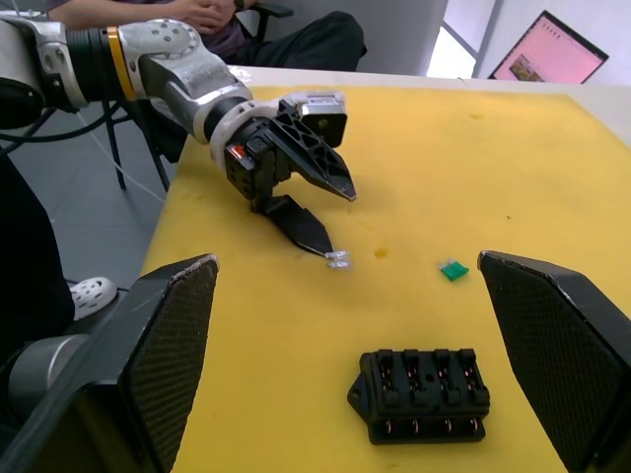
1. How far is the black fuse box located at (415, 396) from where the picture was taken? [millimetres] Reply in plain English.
The range from the camera to the black fuse box located at (415, 396) is 198 mm.
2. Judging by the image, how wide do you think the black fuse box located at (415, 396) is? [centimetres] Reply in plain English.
The real-world width of the black fuse box located at (415, 396) is close to 4.7 cm.
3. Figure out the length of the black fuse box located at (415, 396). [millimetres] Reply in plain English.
The real-world length of the black fuse box located at (415, 396) comes to approximately 76 mm.
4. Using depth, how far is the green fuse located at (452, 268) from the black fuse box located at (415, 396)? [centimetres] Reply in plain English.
The 3D distance between the green fuse located at (452, 268) and the black fuse box located at (415, 396) comes to 12.7 cm.
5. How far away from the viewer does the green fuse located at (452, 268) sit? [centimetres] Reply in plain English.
The camera sees the green fuse located at (452, 268) at a depth of 29.7 cm.
